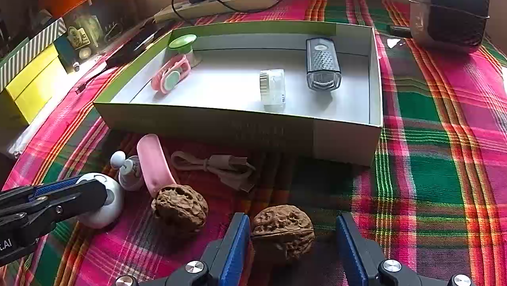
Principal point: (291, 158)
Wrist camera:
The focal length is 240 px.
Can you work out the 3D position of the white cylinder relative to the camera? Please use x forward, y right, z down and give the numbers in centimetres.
(17.0, -1.3, -5.1)
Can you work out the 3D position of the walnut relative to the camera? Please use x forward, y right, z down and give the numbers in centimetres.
(10.3, -0.3, 3.5)
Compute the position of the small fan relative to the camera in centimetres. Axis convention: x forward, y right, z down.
(19.6, 18.8, -18.1)
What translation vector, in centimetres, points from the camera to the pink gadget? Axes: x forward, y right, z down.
(21.2, -11.7, -8.3)
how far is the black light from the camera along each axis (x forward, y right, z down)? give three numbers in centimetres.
(18.5, 2.6, -7.7)
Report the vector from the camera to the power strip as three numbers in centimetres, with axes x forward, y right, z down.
(37.4, -13.8, -29.6)
